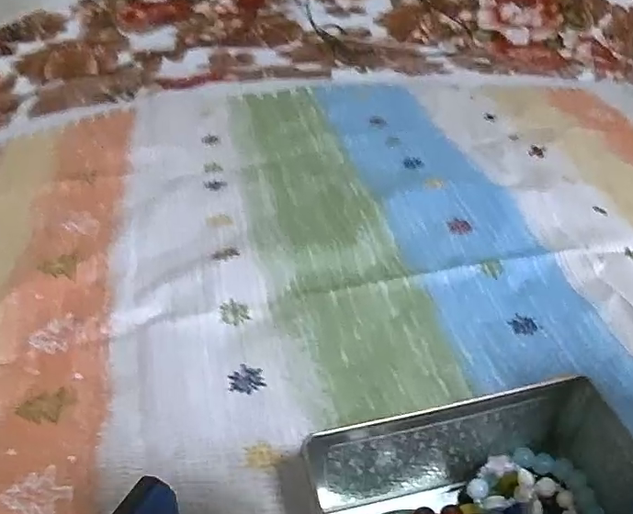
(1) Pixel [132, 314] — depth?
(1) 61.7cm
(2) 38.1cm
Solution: 2
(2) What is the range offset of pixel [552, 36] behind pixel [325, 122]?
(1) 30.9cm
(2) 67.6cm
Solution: 1
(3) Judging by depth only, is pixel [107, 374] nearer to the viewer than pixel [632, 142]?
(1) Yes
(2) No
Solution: 1
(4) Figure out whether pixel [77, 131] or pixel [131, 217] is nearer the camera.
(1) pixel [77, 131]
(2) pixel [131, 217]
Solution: 2
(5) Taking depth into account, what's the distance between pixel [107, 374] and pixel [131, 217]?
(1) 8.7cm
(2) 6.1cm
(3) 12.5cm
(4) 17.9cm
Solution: 4
